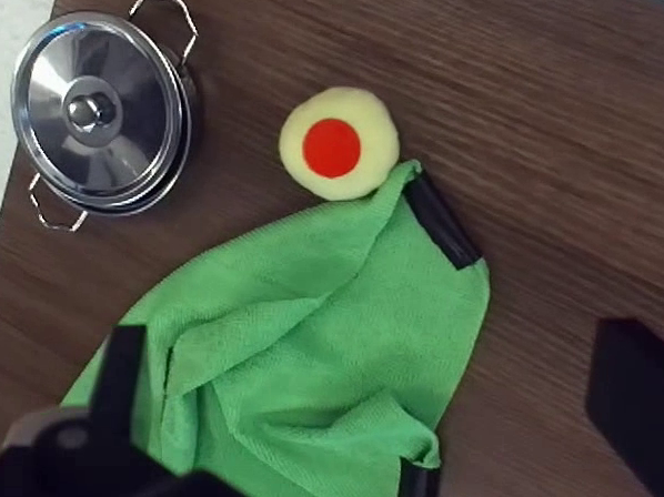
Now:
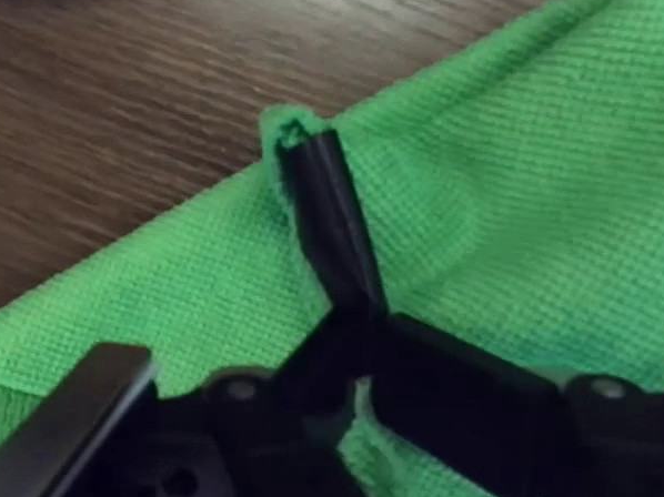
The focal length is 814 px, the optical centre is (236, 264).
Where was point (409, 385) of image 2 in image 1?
on the gripper
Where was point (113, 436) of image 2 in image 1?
on the gripper
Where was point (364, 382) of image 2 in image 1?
on the gripper
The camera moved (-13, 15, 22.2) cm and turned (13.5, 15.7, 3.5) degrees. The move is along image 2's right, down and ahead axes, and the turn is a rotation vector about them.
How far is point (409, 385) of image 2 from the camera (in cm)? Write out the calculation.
Same point in image 1: it moves with the camera, so can't triangulate
Estimated depth ≈ 15.2 cm
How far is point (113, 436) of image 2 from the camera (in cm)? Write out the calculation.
Same point in image 1: it moves with the camera, so can't triangulate
Estimated depth ≈ 10.9 cm
